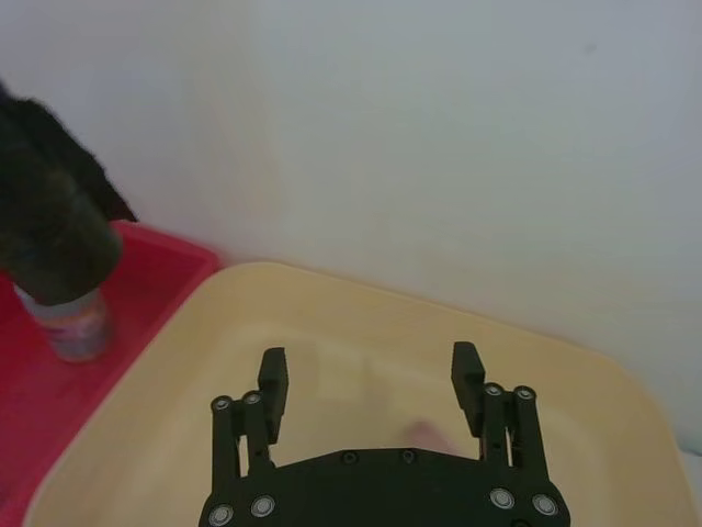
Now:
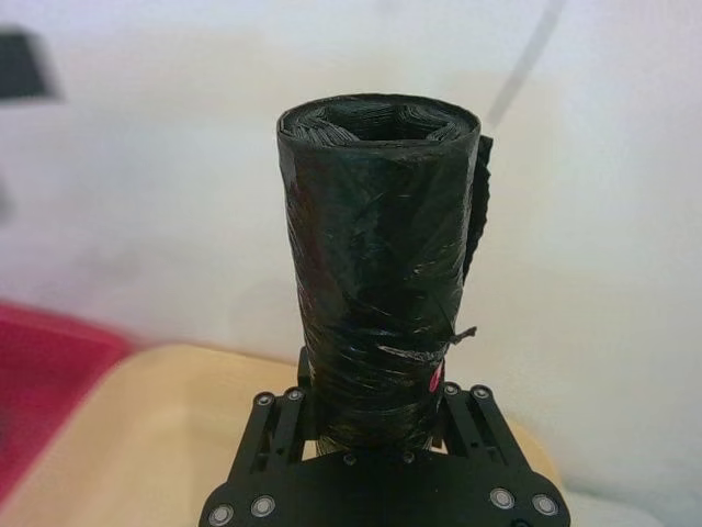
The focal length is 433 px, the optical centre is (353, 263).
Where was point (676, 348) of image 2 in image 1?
out of view
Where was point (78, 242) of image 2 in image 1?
[178, 155]
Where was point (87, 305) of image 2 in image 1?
[184, 222]
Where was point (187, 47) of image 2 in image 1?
out of view
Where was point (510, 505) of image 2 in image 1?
on the gripper
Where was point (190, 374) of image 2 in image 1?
[278, 292]
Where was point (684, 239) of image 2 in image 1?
out of view
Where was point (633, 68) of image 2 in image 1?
out of view
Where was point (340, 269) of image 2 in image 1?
moved
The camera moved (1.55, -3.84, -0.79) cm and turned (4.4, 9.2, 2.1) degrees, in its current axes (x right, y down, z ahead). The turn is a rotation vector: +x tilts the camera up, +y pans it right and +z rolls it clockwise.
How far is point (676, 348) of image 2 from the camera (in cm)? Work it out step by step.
Match in image 1: out of view, so can't triangulate
Estimated depth ≈ 28.2 cm
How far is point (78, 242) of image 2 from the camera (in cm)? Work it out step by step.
Match in image 1: (178, 155)
Lens distortion: small
Corrected for the turn = (178, 155) rotated by (-4.4, -9.2, -2.1) degrees = (91, 190)
Disparity in y = 190 − 242 = -52 px
Pixels from centre = 190 − 263 = -73 px
Depth = (focal length × move down − pixels from centre × move ahead) / disparity = (433 × (-3.84) − (-73) × (-0.79)) / (-52) = (-1662.72 − 57.67) / (-52) = -1720.39 / (-52) = 33.1 cm
